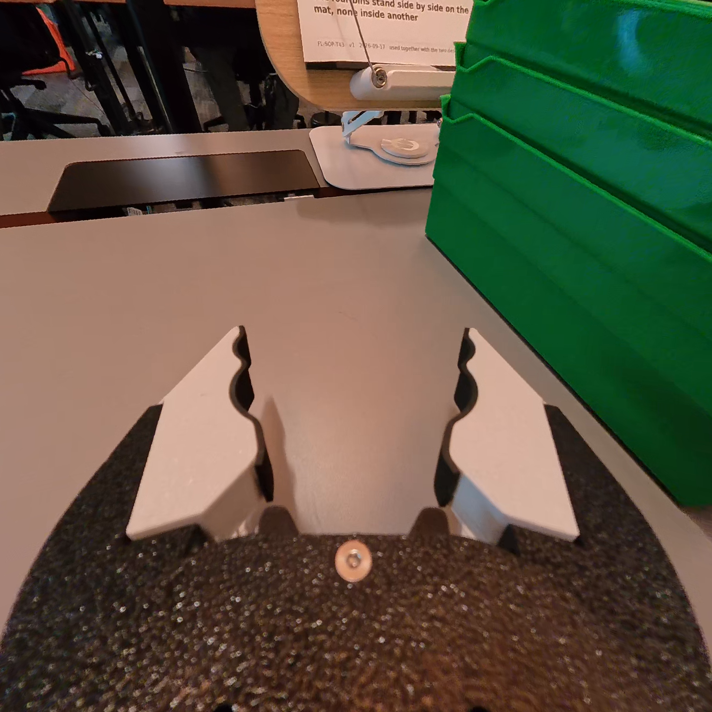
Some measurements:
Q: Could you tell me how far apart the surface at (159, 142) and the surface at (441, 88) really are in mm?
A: 338
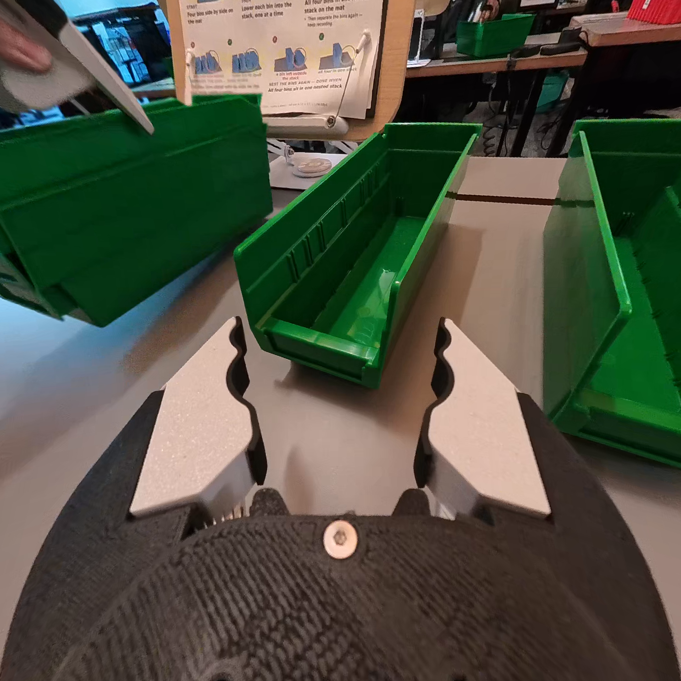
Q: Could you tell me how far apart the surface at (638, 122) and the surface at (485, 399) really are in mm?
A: 355
